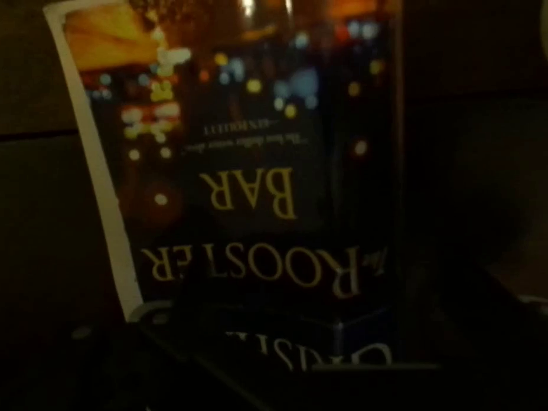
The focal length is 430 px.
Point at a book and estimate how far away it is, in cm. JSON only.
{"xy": [236, 96], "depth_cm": 13.0}
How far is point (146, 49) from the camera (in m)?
0.136
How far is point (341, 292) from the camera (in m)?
0.140
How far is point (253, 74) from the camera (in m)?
0.126
